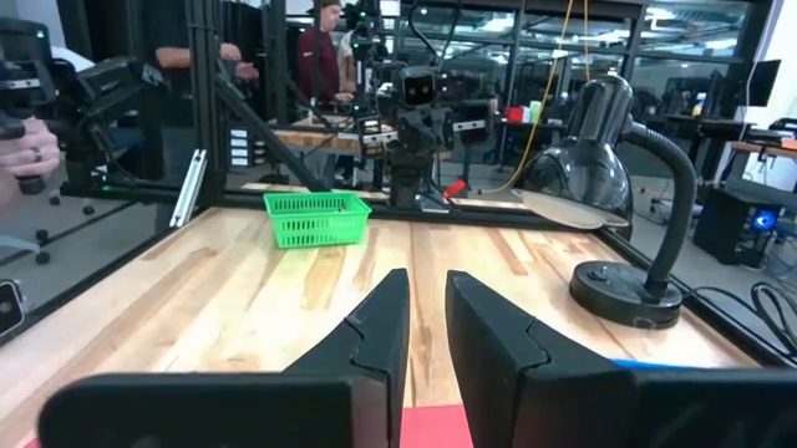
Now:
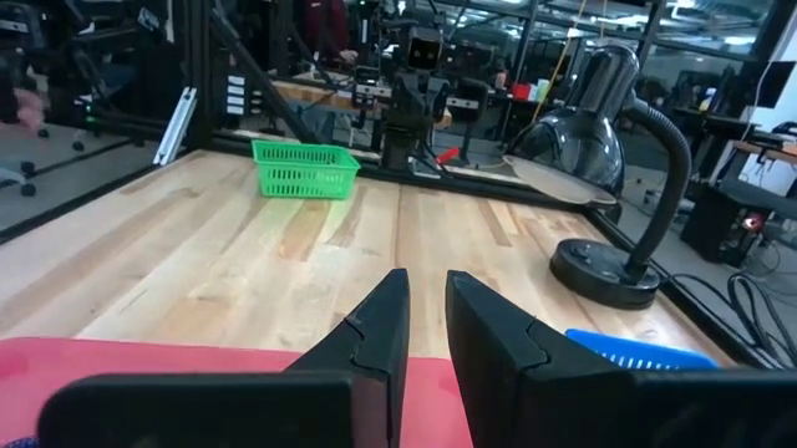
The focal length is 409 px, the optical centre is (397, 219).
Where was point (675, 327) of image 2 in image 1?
[705, 343]
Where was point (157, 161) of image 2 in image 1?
[173, 223]
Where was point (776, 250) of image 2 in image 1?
[792, 246]
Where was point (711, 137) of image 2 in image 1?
[708, 140]
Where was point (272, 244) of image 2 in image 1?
[293, 296]
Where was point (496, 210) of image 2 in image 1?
[508, 239]
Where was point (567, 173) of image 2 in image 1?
[576, 201]
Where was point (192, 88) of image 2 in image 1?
[202, 150]
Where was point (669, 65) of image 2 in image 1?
[656, 74]
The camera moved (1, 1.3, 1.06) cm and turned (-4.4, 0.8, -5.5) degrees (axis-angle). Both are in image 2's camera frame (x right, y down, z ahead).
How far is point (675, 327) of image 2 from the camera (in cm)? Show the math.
Same point in image 1: (705, 343)
Lens distortion: small
With the camera's turn undone = (705, 343) rotated by (4.4, -0.8, 5.5) degrees = (678, 336)
Disparity in y = 336 − 327 = 9 px, too small to triangulate
Estimated depth ≈ 44.4 cm
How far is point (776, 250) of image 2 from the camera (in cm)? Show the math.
Same point in image 1: (792, 246)
Lens distortion: small
With the camera's turn undone = (792, 246) rotated by (4.4, -0.8, 5.5) degrees = (776, 251)
Disparity in y = 251 − 250 = 1 px, too small to triangulate
Estimated depth ≈ 277.7 cm
